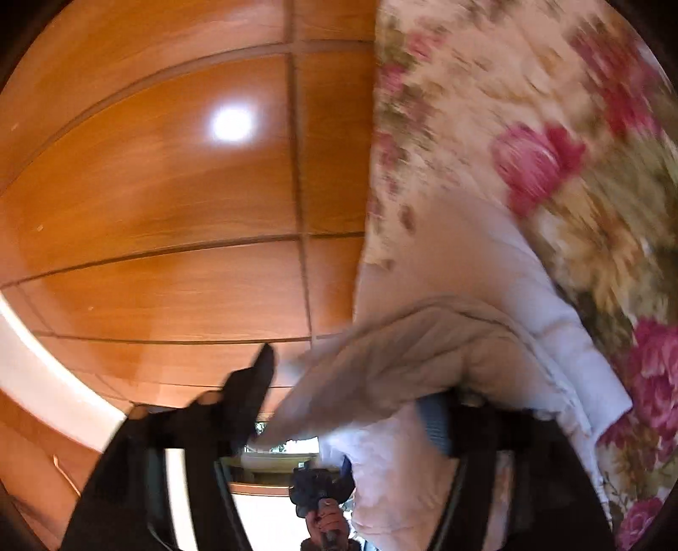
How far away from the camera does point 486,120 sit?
4.97 inches

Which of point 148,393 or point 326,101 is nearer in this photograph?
point 326,101

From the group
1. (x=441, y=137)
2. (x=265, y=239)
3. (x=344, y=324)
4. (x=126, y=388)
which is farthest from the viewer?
(x=126, y=388)

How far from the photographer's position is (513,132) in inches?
4.14

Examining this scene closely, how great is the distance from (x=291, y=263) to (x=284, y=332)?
28.7cm

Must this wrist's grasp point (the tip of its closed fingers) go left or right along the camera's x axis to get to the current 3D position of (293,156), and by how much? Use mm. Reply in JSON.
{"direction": "left", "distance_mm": 84}

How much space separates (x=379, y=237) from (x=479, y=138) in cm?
29.5

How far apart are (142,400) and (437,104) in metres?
1.85

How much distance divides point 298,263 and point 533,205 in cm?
55.5

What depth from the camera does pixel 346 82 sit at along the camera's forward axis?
346 millimetres

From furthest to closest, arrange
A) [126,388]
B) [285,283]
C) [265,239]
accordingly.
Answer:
[126,388], [285,283], [265,239]

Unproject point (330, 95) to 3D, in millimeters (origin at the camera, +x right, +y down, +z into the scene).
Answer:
(-12, -317, 361)

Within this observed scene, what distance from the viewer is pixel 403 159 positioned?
28.6cm

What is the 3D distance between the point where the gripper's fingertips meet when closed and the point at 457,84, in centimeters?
21.4

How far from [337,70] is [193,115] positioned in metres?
0.27

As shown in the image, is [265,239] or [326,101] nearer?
[326,101]

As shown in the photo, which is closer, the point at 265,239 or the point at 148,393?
the point at 265,239

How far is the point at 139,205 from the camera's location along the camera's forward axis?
44.9 centimetres

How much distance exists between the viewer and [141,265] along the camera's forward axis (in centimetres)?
55.3

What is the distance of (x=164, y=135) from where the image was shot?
360 mm

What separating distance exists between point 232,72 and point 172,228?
0.37 m

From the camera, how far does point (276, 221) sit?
536 mm

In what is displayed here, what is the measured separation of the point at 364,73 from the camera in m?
0.33

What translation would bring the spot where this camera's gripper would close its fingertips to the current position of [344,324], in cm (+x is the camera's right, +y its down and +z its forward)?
(2.1, 10.2, 68.4)

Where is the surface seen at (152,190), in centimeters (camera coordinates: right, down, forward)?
(-40.2, -19.6, 43.4)

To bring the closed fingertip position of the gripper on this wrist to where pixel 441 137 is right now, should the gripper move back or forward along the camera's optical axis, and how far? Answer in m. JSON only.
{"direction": "forward", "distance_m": 0.062}

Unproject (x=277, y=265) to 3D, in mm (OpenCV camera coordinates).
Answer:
(-147, -36, 620)
